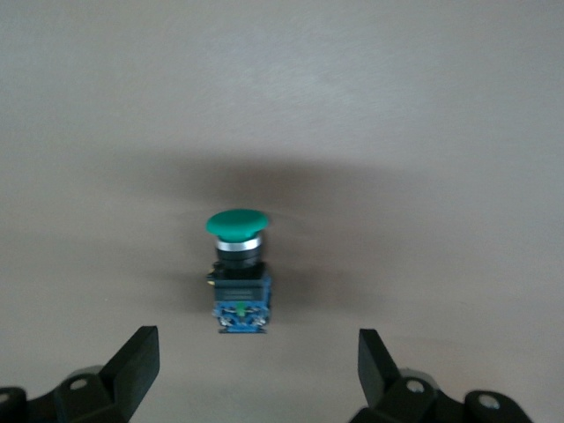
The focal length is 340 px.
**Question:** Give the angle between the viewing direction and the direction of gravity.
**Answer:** 14°

